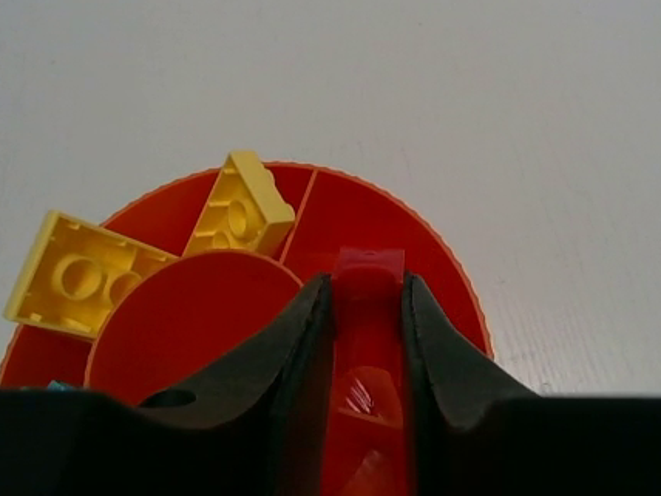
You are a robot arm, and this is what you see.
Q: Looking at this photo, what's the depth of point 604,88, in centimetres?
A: 30.8
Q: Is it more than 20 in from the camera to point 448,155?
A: no
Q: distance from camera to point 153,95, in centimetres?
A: 36.1
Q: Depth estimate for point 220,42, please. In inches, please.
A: 14.6
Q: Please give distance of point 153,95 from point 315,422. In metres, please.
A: 0.302
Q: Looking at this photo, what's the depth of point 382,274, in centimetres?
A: 13.5
